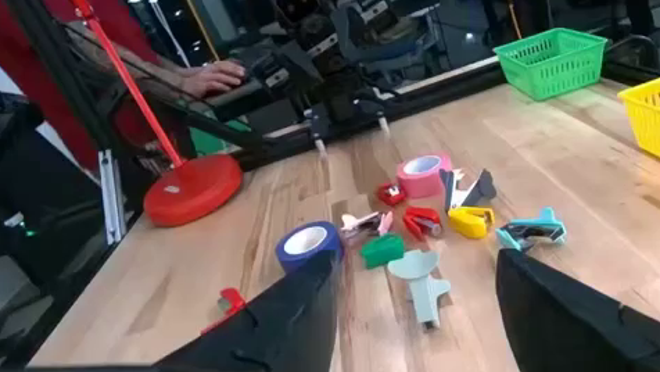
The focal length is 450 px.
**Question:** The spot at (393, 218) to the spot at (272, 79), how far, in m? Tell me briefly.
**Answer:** My estimate is 0.231 m.

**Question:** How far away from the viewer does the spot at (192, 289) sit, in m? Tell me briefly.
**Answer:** Around 0.480 m.

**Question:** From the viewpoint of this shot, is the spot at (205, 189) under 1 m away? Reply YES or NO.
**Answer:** YES

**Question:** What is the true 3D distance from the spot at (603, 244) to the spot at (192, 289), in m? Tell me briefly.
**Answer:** approx 0.390 m

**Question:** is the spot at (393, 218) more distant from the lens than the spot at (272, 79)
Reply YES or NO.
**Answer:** NO

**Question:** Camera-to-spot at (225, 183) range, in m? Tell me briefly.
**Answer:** I'd say 0.666 m.

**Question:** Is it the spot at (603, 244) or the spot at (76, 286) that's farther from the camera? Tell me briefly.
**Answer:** The spot at (76, 286), it's more distant.

